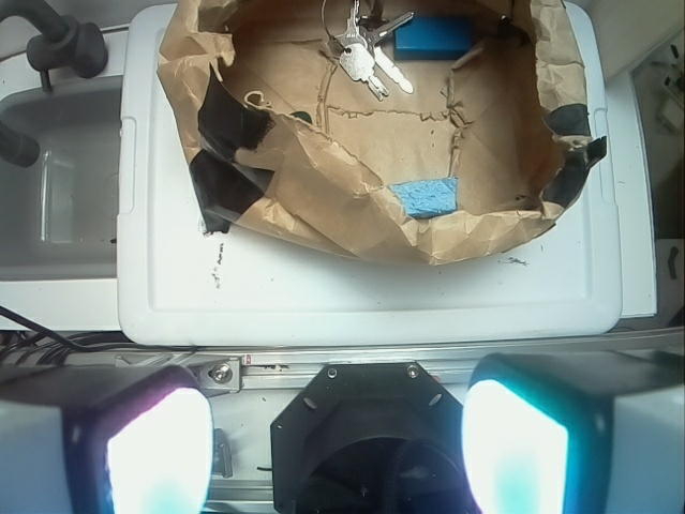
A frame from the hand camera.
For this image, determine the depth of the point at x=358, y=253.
19.3 cm
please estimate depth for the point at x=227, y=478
27.1 cm
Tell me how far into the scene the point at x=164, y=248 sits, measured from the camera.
28.1 cm
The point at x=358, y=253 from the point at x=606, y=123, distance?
26.8 cm
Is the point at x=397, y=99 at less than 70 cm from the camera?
Yes
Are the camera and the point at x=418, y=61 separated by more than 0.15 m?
Yes
